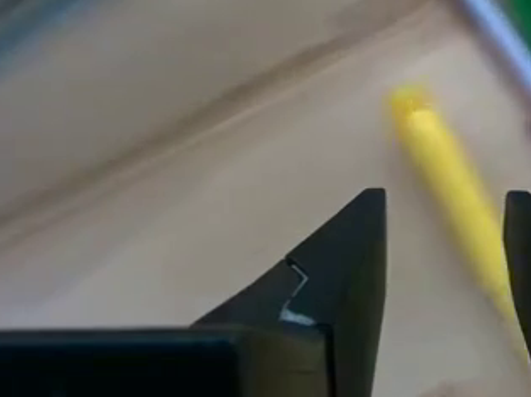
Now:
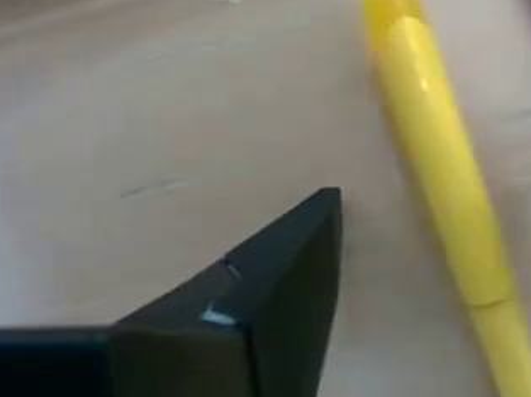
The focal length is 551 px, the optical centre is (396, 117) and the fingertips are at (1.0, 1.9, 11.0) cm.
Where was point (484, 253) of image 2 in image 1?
[497, 254]
